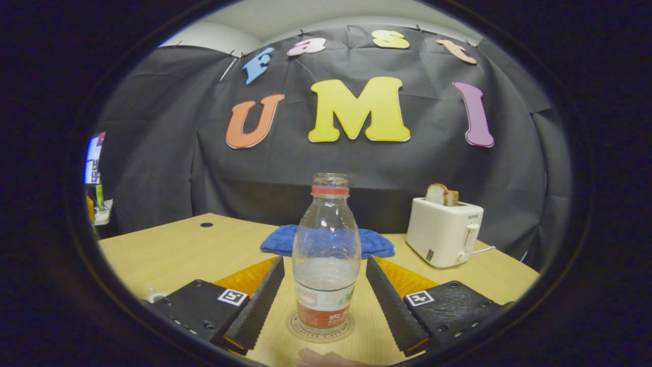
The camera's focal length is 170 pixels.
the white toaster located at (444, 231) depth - 276 mm
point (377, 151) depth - 507 mm
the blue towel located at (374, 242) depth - 431 mm
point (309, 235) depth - 115 mm
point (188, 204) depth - 731 mm
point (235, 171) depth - 687 mm
